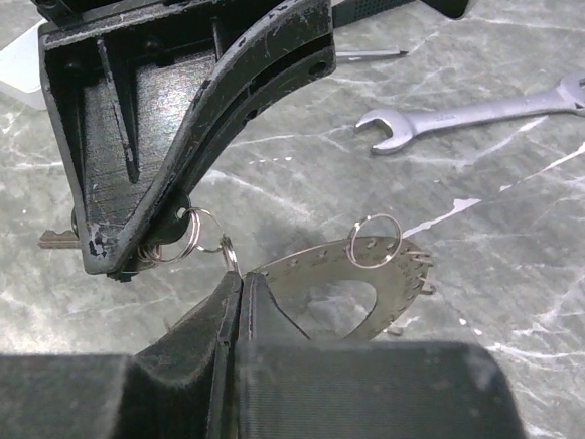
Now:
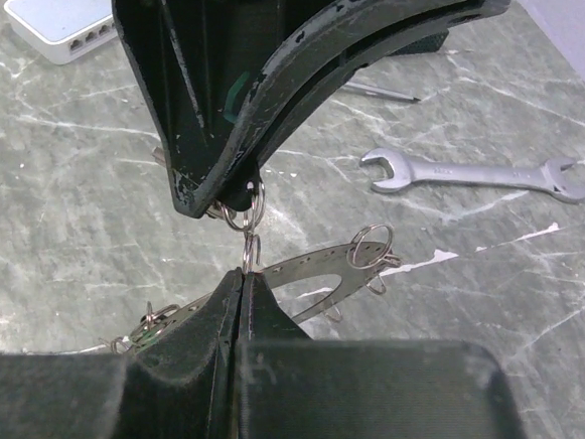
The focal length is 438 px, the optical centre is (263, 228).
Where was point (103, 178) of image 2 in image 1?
hidden
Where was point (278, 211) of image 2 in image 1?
[279, 198]
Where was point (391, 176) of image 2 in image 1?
[390, 135]
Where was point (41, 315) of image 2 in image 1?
[63, 349]
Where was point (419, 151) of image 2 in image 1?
[417, 103]
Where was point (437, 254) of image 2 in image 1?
[457, 204]
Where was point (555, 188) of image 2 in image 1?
[577, 105]
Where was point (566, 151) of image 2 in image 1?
[583, 64]
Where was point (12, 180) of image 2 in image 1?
[18, 227]
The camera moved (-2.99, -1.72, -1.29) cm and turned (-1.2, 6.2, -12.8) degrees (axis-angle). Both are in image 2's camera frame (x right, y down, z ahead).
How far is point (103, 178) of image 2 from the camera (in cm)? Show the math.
Same point in image 1: hidden, so can't triangulate
Depth by eye: about 33.3 cm
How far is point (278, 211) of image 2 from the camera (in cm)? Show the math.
Same point in image 1: (279, 198)
Lens distortion: small
Without the rotation = (279, 198) rotated by (1.2, -6.2, 12.8) degrees = (239, 188)
Disparity in x = 239 - 278 = -39 px
Pixels from centre = 239 - 263 = -24 px
Depth = (focal length * move right - pixels from centre * move ahead) / disparity = (438 * (-2.99) - (-24) * (-1.29)) / (-39) = (-1309.62 - 30.96) / (-39) = -1340.58 / (-39) = 34.4 cm
